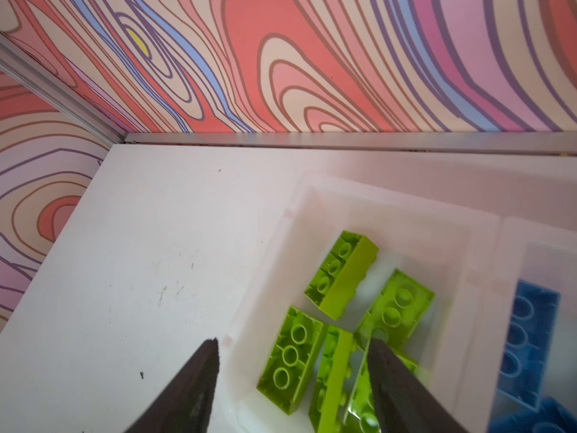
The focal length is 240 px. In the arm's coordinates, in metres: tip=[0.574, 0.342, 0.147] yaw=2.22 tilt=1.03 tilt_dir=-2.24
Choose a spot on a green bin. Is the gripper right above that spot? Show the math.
Green bin: at (369, 210)
Where the gripper would land: (337, 355)
Gap right in the picture ≈ 0.038 m
Gap up in the picture ≈ 0.083 m
Picture right, in the arm's axes = (cos(yaw), sin(yaw)) = (cos(2.22), sin(2.22)) = (-0.605, 0.797)
Picture up, in the arm's axes = (-sin(yaw), cos(yaw)) = (-0.797, -0.605)
Move = gap right * picture right + gap up * picture up = 0.038 * (-0.605, 0.797) + 0.083 * (-0.797, -0.605) = (-0.089, -0.020) m
Target = tip + move = (0.574, 0.342) + (-0.089, -0.020) = (0.485, 0.322) m
Length of the move = sqrt((-0.089)^2 + (-0.020)^2) = 0.091 m
Lined up (within 0.02 m)? 0.091 >= 0.02, so no
